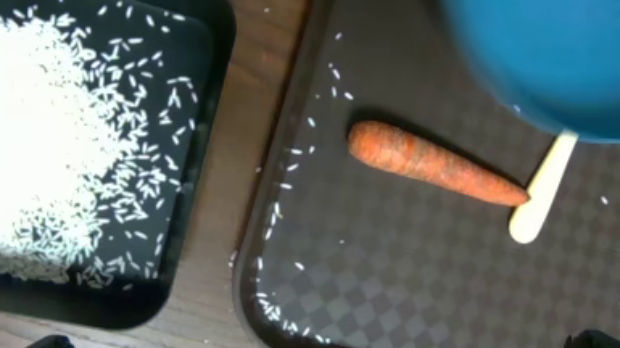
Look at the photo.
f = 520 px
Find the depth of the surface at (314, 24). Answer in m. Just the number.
0.324
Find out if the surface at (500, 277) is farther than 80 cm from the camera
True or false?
False.
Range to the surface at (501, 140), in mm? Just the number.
351
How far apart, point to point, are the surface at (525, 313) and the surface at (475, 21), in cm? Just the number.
19.7
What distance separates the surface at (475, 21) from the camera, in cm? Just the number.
29.2
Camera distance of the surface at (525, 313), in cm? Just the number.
35.2
